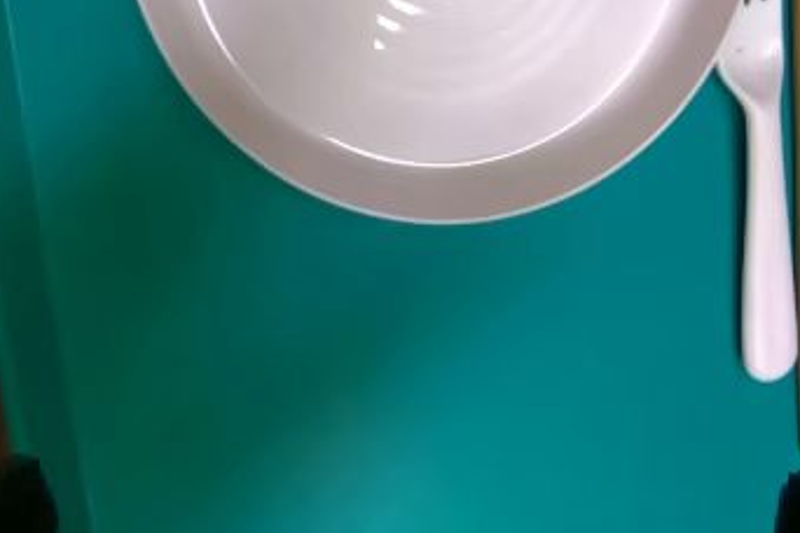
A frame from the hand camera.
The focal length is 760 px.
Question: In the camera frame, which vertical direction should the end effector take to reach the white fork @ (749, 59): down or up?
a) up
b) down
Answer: a)

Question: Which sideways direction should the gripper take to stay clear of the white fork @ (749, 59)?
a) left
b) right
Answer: a)

